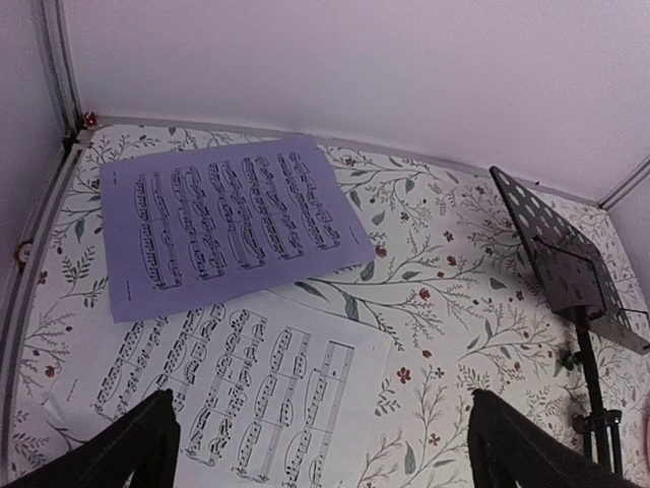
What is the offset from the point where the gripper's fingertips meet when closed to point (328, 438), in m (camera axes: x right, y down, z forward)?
(0.006, 0.134, 0.194)

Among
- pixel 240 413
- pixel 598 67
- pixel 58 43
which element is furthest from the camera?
pixel 598 67

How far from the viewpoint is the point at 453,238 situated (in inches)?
18.33

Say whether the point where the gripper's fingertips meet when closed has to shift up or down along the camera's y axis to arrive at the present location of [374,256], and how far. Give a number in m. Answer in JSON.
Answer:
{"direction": "up", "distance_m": 0.031}

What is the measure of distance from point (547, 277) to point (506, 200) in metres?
0.126

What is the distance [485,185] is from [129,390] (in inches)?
23.52

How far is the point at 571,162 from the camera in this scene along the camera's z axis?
595 millimetres

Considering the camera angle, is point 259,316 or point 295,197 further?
point 295,197

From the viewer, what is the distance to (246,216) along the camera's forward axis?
39.2 cm

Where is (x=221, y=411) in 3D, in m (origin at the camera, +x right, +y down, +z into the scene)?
(-0.089, 0.153, 0.275)

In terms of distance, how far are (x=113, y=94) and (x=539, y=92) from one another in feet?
2.139

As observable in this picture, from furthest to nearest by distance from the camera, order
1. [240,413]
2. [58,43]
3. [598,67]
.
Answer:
[598,67] → [58,43] → [240,413]

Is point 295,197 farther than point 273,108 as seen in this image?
No

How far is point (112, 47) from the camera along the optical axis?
342 millimetres

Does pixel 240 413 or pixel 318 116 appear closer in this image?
pixel 240 413

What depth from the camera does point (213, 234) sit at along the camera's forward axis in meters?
0.368

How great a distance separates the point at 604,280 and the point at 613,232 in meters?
0.250

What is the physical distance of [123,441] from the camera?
2.46 inches

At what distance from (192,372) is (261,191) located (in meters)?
0.227

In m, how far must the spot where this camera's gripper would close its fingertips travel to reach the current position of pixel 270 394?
0.229

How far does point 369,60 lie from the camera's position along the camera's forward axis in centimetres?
41.0

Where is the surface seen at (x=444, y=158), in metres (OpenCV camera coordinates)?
(0.216, -0.144, 0.574)

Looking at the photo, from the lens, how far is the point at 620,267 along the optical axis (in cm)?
58.7

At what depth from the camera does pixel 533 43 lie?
37.6cm

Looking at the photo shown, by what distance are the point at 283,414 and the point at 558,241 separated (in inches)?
17.53

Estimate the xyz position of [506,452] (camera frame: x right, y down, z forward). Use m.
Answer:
(0.047, 0.054, 0.068)

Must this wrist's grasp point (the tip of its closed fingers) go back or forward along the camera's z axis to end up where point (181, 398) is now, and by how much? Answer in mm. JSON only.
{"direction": "forward", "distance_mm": 177}
